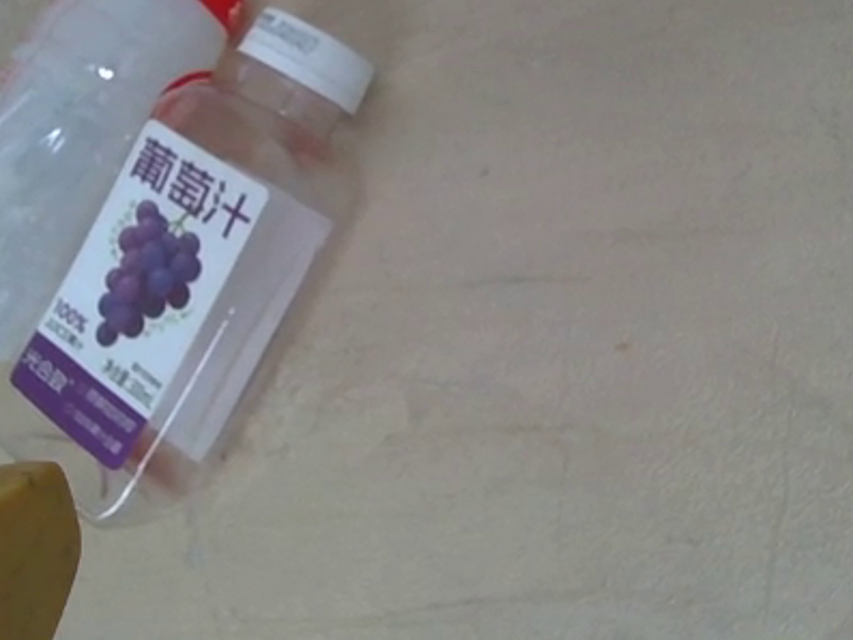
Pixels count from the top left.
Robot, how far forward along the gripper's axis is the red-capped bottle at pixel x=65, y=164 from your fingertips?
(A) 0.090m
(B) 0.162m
B
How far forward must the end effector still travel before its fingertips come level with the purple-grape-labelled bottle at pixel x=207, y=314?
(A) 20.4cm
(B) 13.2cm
B
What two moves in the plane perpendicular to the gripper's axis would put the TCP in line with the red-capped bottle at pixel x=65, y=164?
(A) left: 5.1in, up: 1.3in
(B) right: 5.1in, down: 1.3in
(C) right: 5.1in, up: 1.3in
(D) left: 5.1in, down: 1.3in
D
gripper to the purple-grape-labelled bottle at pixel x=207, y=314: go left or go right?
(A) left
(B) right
A
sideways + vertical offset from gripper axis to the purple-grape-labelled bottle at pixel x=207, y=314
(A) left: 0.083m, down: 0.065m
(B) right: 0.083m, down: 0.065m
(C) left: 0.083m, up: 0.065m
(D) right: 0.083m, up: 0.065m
A
